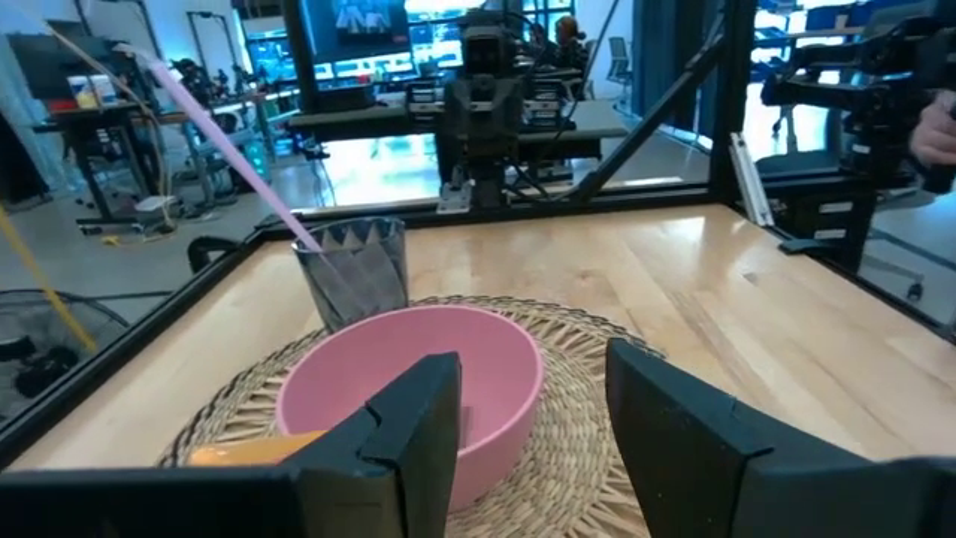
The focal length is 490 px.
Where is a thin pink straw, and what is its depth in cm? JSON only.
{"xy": [184, 99], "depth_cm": 25.3}
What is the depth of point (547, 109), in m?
1.151
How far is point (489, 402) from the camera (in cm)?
31.6
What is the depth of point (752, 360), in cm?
37.5
